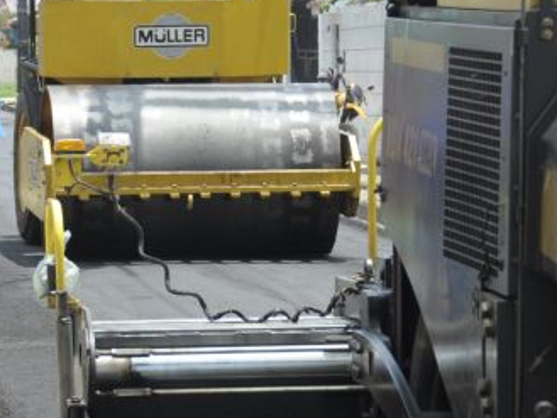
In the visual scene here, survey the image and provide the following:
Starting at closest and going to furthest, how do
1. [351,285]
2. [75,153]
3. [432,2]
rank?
1. [432,2]
2. [351,285]
3. [75,153]

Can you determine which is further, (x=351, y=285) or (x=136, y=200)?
(x=136, y=200)

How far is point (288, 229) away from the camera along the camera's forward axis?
51.1 ft

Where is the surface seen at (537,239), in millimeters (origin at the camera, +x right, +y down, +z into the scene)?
(537, 64, 4393)

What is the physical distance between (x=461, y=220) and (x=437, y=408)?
2.68 feet

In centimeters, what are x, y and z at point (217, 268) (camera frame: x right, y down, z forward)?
(-44, 42, 1496)

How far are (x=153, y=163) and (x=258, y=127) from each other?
0.87 m

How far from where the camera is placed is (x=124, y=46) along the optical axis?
1656 cm

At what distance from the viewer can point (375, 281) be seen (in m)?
6.63

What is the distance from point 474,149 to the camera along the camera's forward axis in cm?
484

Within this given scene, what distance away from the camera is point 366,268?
671cm

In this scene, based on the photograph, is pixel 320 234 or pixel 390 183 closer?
pixel 390 183

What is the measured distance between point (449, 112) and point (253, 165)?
10.1 meters

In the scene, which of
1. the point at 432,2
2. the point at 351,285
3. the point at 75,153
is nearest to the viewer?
the point at 432,2

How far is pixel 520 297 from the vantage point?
4423mm

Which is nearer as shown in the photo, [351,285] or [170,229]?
[351,285]

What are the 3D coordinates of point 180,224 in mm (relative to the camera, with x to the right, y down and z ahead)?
(-718, 111, 15309)

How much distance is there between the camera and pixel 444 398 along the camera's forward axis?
556cm

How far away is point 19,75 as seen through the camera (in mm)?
17895

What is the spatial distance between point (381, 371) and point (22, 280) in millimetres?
9291

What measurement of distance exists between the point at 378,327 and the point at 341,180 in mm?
9012

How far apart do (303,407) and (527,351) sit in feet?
6.68

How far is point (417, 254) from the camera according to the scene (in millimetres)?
5543
